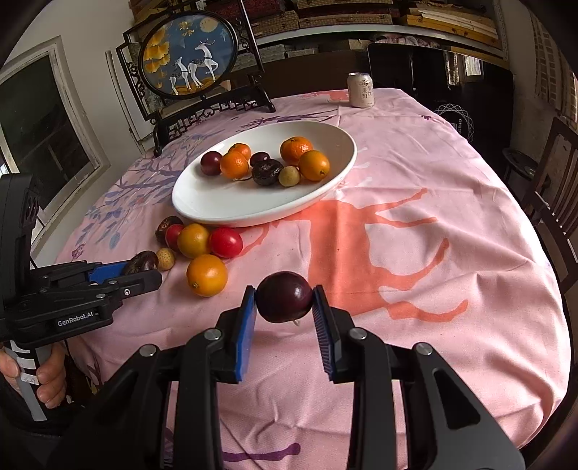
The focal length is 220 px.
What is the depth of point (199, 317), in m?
0.173
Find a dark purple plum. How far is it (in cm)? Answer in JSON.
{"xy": [284, 297], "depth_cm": 10.9}
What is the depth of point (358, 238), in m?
0.195
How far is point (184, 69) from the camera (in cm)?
47.1
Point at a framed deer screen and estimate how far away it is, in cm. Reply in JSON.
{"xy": [188, 58], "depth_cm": 44.9}
